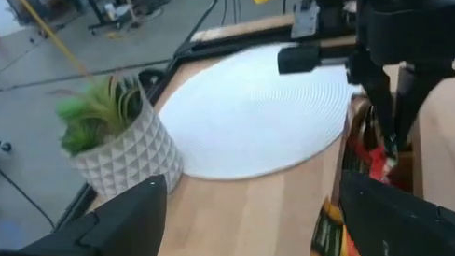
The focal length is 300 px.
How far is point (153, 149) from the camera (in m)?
0.398
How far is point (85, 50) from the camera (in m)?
4.373
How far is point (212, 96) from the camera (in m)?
0.604
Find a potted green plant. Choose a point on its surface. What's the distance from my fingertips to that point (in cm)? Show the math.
Where the fingertips would meet: pixel (250, 180), depth ≈ 11.0 cm
Potted green plant: pixel (117, 144), depth ≈ 35.9 cm
Forward = object depth - fingertip depth = 35.9 - 11.0 = 24.9 cm
Right of the fingertips ≈ -13.5 cm
Down from the fingertips ≈ 0.1 cm
Distance = √(forward² + right² + down²) = √(24.9² + (-13.5)² + 0.1²) = 28.3 cm
